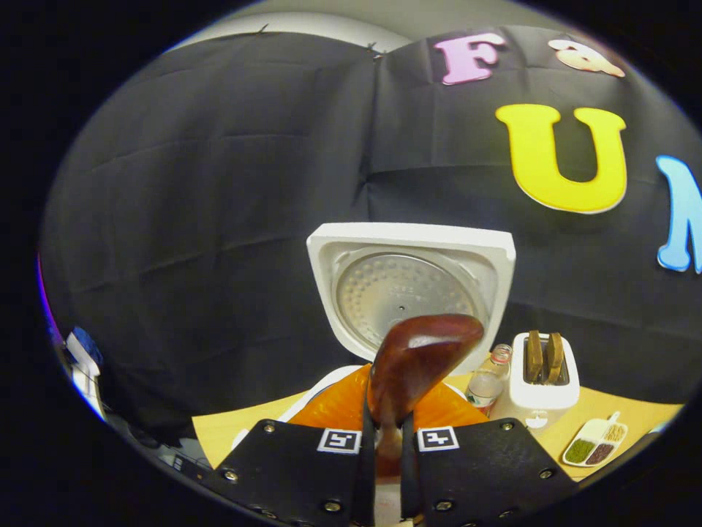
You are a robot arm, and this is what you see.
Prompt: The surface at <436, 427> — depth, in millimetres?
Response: Somewhere near 68 millimetres.

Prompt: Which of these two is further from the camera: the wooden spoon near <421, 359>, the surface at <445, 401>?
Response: The surface at <445, 401> is the more distant one.

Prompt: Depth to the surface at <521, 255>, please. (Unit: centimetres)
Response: That's 44.3 centimetres.

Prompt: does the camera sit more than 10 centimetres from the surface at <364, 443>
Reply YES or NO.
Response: NO.

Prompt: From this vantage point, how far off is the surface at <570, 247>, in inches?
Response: That's 13.5 inches.

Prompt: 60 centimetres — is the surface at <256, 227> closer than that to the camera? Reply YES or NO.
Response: NO.

